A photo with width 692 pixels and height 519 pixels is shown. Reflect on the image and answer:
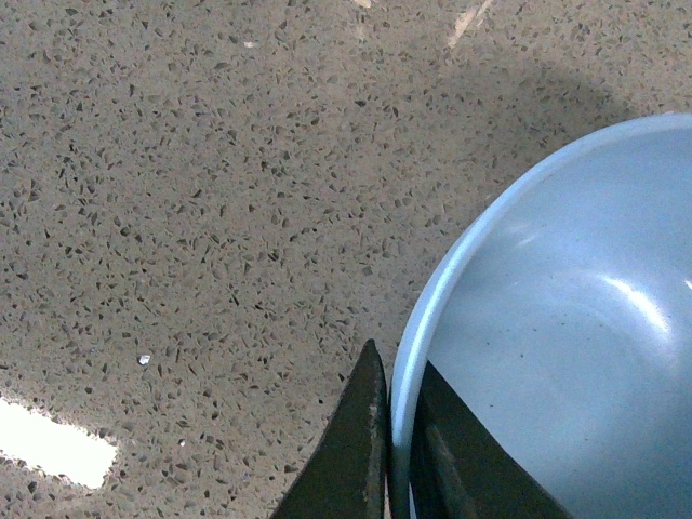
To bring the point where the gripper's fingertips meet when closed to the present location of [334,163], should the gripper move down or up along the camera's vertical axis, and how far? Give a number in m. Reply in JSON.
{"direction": "up", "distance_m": 0.054}

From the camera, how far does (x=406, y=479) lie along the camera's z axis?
74 mm

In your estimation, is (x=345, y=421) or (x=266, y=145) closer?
(x=345, y=421)

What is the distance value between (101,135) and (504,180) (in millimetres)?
128

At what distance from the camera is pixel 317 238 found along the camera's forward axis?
0.134 metres

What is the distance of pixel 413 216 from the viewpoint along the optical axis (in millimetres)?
138

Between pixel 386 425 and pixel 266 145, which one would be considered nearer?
pixel 386 425

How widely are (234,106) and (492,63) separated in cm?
8.8

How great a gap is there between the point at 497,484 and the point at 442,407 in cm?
1.7

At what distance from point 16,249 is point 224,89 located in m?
0.077

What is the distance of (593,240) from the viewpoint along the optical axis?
12.1cm

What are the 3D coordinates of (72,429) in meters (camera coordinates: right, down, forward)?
(-0.078, 0.047, 0.122)

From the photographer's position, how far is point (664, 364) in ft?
0.427

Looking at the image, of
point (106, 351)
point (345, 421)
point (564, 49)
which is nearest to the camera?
point (345, 421)

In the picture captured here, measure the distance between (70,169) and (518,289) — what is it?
0.137m

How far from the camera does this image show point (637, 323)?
5.15 inches

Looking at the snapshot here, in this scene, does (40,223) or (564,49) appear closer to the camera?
(40,223)

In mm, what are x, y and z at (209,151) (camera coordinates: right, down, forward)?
(-42, -35, 133)

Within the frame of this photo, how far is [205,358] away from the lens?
12.8 cm

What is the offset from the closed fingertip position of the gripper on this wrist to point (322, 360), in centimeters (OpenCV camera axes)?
(-1.6, 0.7, 3.0)

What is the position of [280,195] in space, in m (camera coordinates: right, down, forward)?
(-0.020, -0.022, 0.134)

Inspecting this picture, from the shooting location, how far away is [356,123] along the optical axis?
0.455ft

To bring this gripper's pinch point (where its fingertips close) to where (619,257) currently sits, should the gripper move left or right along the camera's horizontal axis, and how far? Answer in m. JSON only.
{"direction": "right", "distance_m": 0.070}

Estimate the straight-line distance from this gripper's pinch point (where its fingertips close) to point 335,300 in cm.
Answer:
3.5

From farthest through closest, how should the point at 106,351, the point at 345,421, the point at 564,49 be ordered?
the point at 564,49 → the point at 106,351 → the point at 345,421

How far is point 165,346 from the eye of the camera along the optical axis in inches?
4.98

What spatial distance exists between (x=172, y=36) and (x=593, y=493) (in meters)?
0.189
